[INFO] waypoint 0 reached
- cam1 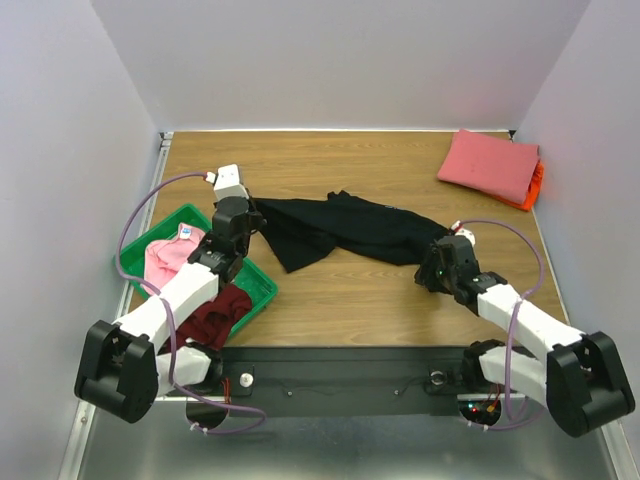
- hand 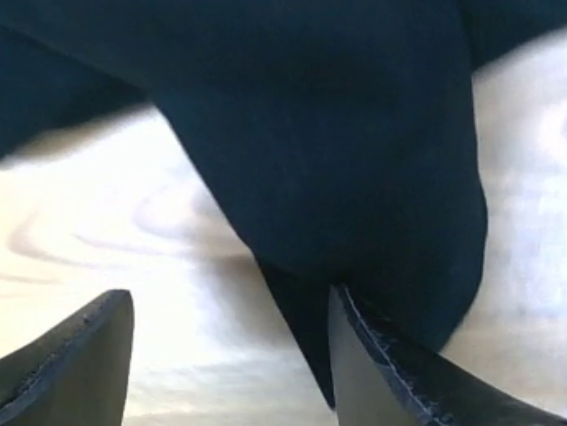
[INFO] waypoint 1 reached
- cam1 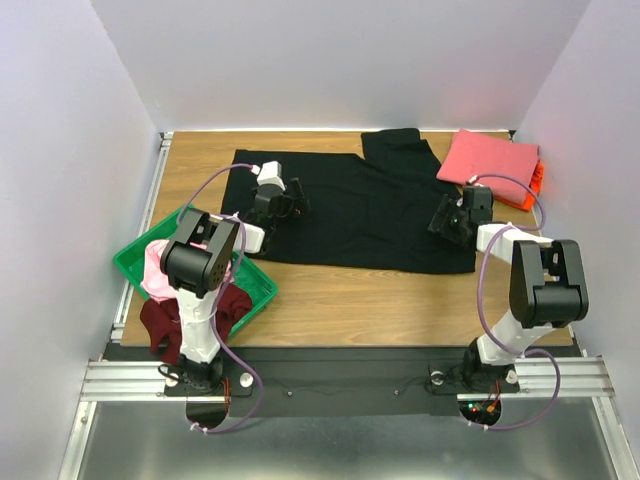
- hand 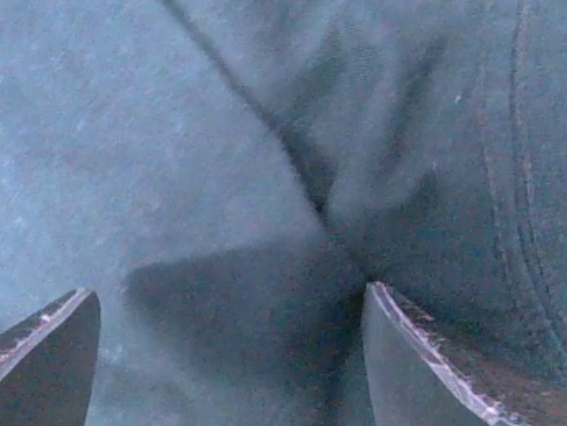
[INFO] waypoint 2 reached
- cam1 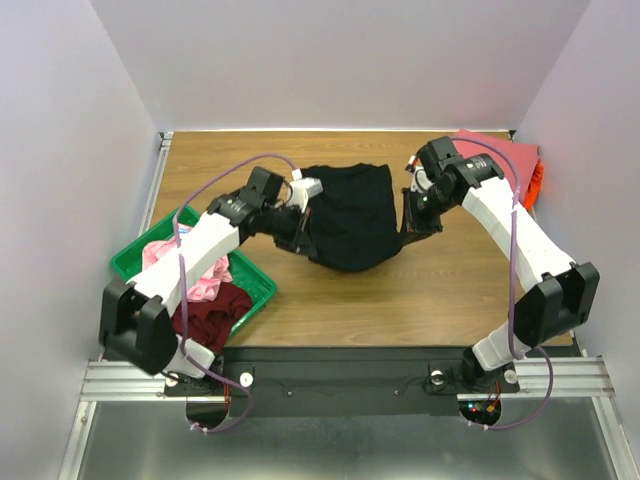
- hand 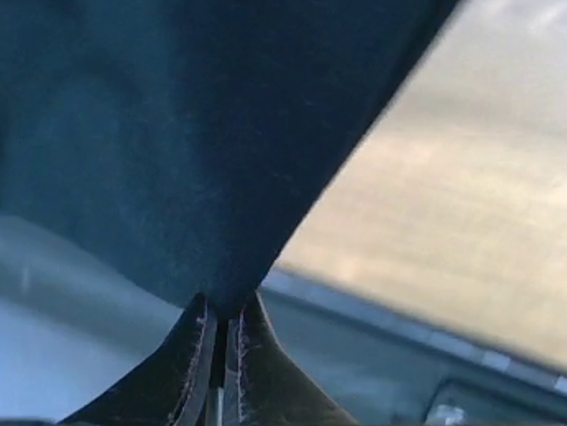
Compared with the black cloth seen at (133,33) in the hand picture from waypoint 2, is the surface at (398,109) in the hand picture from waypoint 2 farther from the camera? yes
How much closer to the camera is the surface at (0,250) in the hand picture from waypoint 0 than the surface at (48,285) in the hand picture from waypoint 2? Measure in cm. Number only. 33.2
